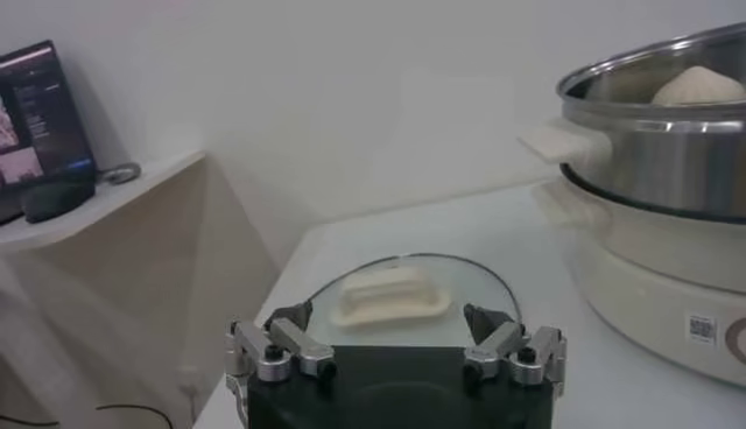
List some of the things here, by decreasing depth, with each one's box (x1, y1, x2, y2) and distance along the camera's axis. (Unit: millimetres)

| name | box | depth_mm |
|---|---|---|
| glass pot lid | [307, 253, 522, 347] | 494 |
| white steamed bun | [652, 66, 746, 105] | 358 |
| white electric cooker | [520, 23, 746, 386] | 248 |
| stainless steel steamer pot | [522, 23, 746, 224] | 233 |

